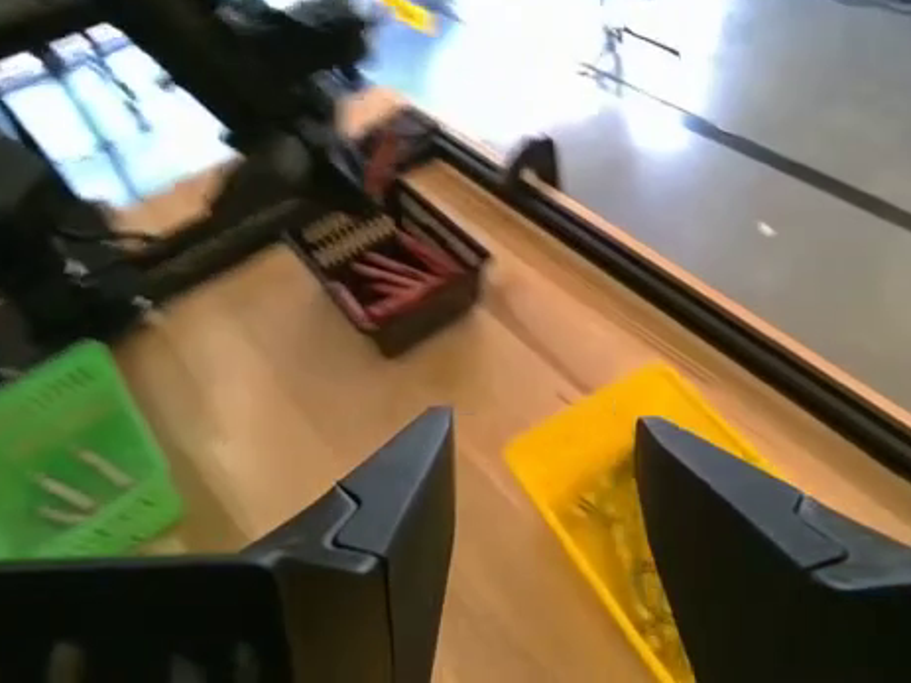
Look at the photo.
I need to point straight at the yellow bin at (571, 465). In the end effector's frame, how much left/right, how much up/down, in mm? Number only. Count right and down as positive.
31, 156

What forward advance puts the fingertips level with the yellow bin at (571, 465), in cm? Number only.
23.5

